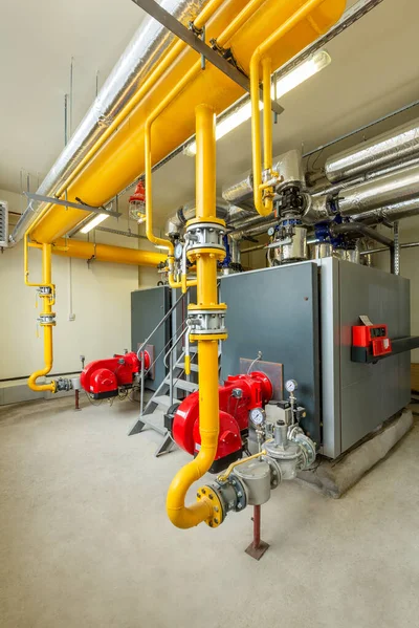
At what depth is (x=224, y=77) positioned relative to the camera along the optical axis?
128 centimetres

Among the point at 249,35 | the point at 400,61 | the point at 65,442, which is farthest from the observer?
the point at 65,442

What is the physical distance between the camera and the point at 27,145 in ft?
9.99

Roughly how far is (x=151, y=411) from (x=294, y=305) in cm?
216

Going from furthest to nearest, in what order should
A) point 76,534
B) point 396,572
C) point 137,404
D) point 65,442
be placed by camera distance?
point 137,404, point 65,442, point 76,534, point 396,572

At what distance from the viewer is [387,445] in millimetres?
2598

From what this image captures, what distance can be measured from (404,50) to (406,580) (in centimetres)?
327

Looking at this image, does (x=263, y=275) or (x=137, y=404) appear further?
(x=137, y=404)

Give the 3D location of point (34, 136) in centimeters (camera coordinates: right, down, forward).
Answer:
(-182, -184, 290)

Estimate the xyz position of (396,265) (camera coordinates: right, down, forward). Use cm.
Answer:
(237, -61, 354)

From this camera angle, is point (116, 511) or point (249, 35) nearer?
point (249, 35)

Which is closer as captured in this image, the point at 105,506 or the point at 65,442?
the point at 105,506

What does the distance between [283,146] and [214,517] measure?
3493mm

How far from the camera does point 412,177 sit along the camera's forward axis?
2.56 meters

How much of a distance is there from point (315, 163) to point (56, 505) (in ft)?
14.0

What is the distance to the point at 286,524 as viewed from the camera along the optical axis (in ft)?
5.65

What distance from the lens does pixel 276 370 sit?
221 centimetres

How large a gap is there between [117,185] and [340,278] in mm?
1874

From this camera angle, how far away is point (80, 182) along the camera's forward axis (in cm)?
236

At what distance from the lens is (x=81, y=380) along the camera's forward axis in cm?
354

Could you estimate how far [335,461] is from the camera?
216 centimetres

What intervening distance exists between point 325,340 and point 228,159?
255cm

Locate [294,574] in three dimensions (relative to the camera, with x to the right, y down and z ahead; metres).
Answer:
(0.42, 1.28, 1.38)
